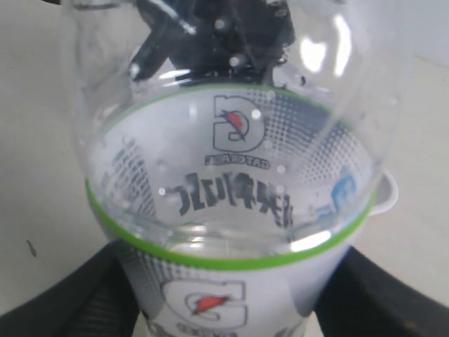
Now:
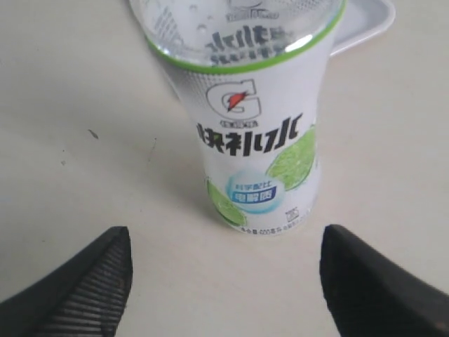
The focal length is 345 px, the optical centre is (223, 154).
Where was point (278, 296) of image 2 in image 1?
out of view
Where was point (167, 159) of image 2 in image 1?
hidden
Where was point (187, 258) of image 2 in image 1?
out of view
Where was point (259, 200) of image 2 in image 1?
out of view
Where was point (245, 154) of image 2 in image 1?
out of view
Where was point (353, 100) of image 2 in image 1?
hidden
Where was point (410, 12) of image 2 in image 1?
[412, 196]
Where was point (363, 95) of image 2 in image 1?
hidden
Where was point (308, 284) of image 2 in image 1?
out of view
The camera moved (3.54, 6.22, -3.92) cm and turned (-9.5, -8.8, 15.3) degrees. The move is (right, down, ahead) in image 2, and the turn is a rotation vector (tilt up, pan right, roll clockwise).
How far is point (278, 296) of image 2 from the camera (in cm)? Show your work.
In image 1: out of view, so can't triangulate
Depth: about 19.4 cm
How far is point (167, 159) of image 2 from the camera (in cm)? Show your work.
In image 1: hidden, so can't triangulate
Depth: about 25.5 cm
